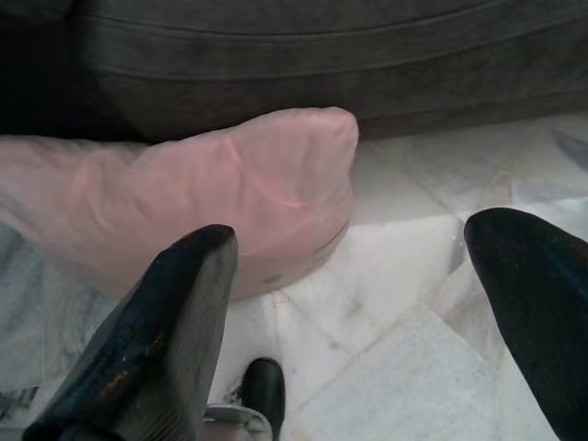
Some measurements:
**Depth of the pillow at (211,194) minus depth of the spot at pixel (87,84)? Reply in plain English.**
The distance from the camera to the pillow at (211,194) exceeds that to the spot at pixel (87,84) by 6.6cm.

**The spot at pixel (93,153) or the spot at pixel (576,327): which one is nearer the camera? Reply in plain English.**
Between the spot at pixel (93,153) and the spot at pixel (576,327), the one more in the foreground is the spot at pixel (576,327).

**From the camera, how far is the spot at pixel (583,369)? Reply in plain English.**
The distance between the lens and the spot at pixel (583,369) is 6.3cm.

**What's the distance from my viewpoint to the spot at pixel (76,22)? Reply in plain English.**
Measured from the camera, the spot at pixel (76,22) is 30.1cm away.

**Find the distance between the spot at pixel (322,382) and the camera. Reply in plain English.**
From the viewpoint of this photo, the spot at pixel (322,382) is 62.3cm away.

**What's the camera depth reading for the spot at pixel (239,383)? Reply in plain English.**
The spot at pixel (239,383) lies at roughly 62.0cm from the camera.

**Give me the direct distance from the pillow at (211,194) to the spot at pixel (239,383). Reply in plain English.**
The vector from the pillow at (211,194) to the spot at pixel (239,383) has a length of 36.8cm.

